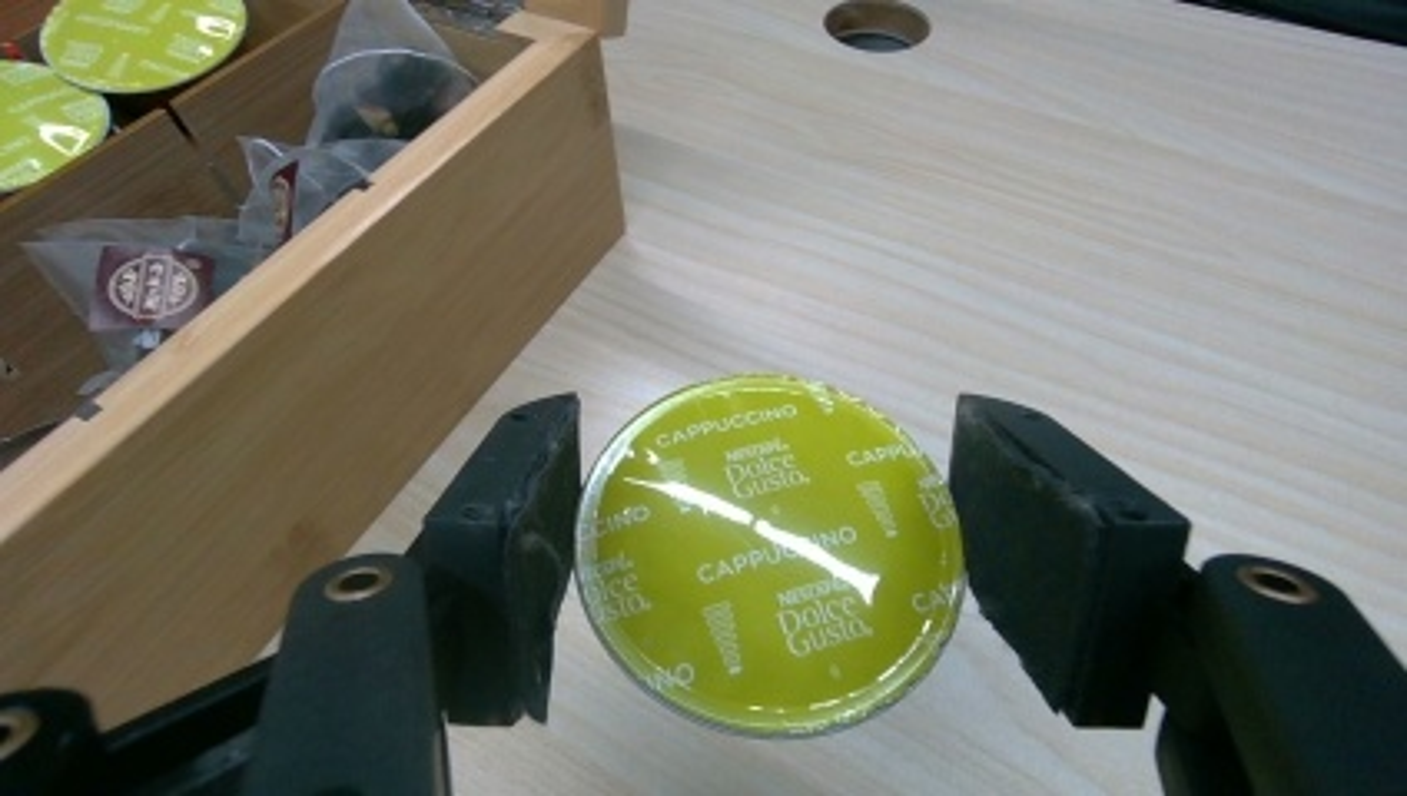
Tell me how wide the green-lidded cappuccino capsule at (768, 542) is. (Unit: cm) 4.3 centimetres
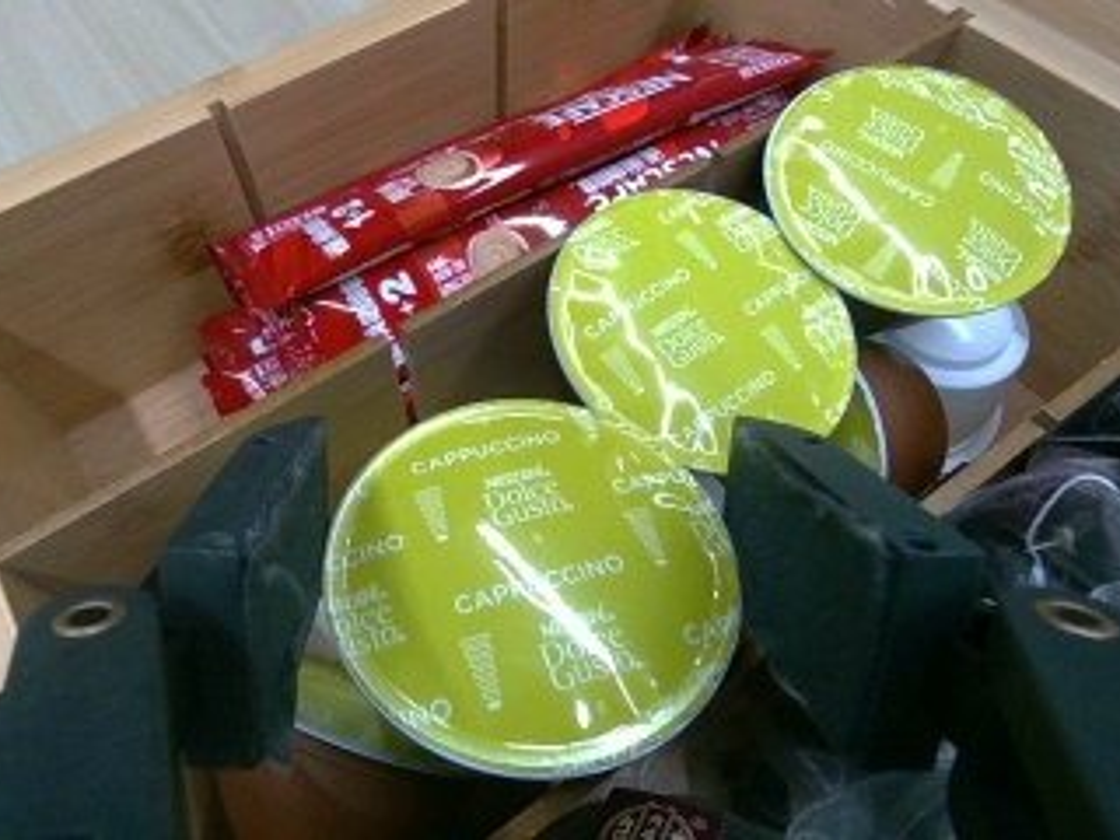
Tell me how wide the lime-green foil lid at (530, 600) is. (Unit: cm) 4.3 centimetres
